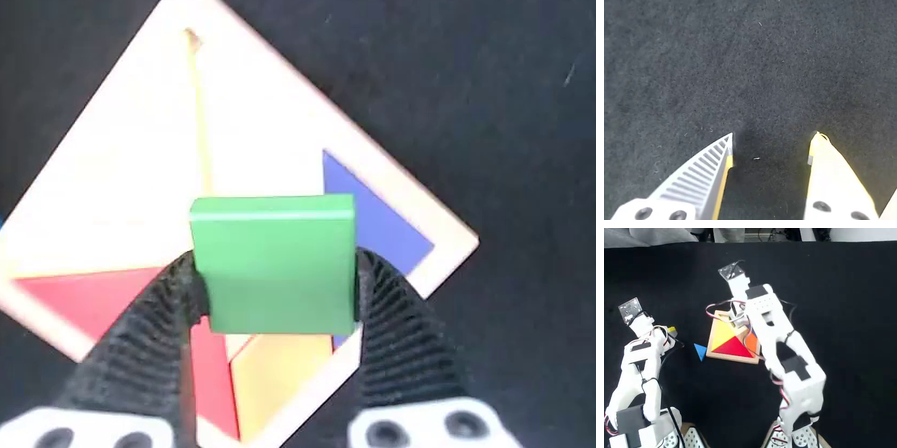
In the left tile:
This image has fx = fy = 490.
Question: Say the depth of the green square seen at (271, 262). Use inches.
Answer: 4.6 inches

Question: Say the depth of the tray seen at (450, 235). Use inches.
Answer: 6.2 inches

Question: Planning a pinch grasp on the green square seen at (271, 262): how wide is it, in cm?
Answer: 3.9 centimeters

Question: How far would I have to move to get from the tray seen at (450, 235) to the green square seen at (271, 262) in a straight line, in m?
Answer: 0.069 meters

